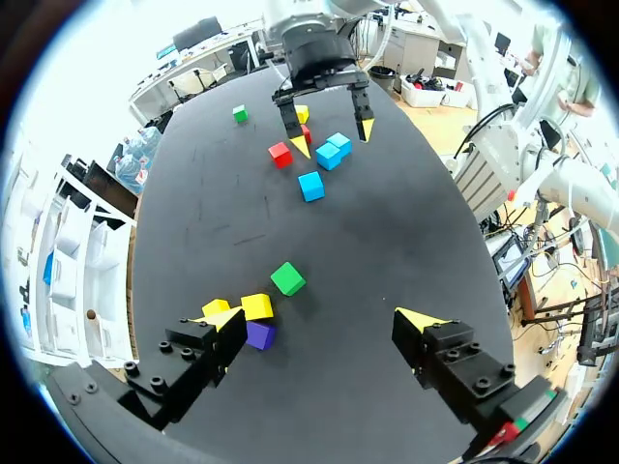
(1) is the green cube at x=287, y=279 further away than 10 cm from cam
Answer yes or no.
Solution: yes
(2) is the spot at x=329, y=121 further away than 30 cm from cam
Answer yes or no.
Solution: yes
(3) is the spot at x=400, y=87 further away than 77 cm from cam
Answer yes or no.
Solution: yes
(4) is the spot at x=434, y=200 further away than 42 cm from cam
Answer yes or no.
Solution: no
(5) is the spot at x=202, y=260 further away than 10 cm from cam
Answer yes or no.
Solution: yes
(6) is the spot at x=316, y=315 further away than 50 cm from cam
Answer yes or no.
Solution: no
